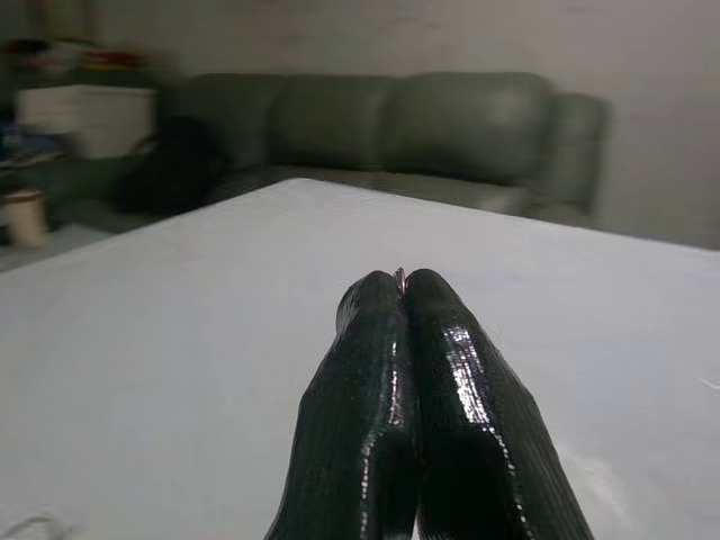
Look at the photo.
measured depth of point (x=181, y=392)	29 centimeters.
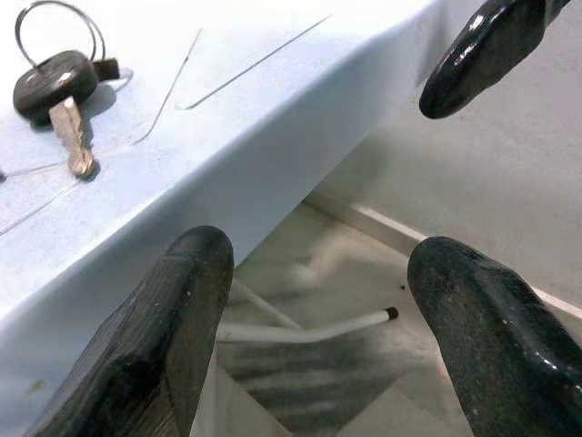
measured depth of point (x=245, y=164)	13 centimeters.
